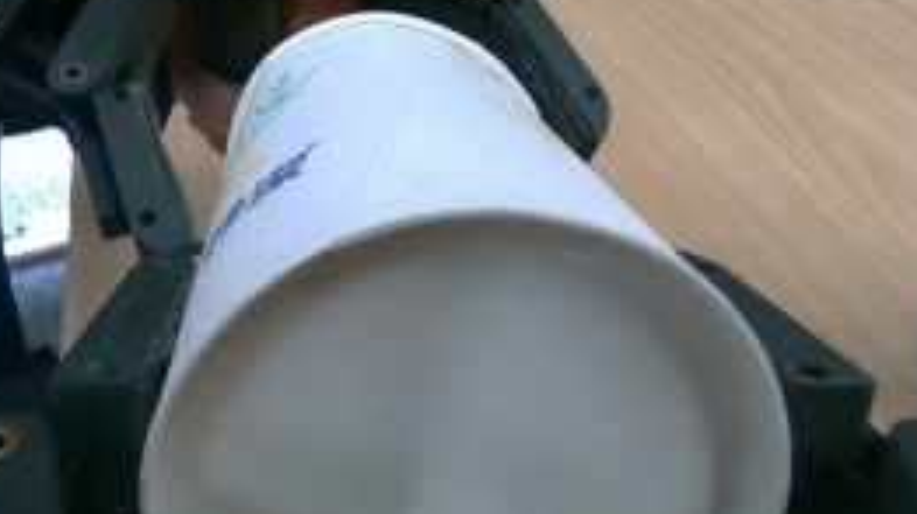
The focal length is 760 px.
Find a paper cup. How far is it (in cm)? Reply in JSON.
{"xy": [463, 459], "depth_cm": 7.0}
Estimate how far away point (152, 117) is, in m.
0.143
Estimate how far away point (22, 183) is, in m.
1.459
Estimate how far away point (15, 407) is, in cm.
40.7
